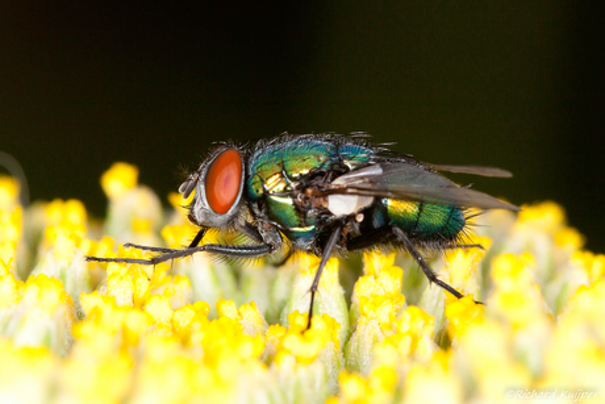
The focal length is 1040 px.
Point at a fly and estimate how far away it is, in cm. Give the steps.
Location: (324, 200)
Endpoints: (87, 259), (517, 208)
Size in the image = √((517 − 87)² + (259 − 208)²) = 433 px
Physical size ≈ 1.4 cm
Distance from the camera = focal length × physical size ÷ size in the image = 1040 × 1.4 ÷ 433 = 3.4 cm
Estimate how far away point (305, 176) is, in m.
0.032
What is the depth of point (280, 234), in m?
0.033
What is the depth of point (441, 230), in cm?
3.3
